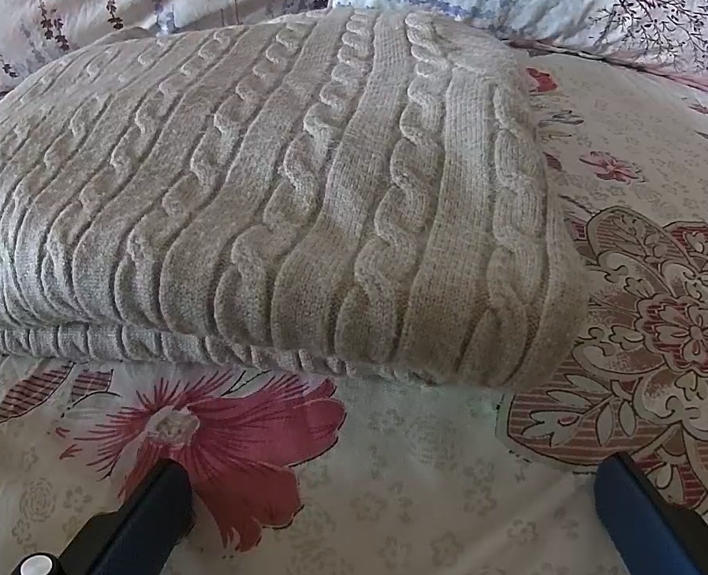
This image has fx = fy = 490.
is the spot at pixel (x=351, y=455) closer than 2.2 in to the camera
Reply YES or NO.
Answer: NO
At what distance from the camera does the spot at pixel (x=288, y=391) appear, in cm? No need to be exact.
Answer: 12 cm
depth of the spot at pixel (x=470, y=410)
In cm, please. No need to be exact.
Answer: 11 cm
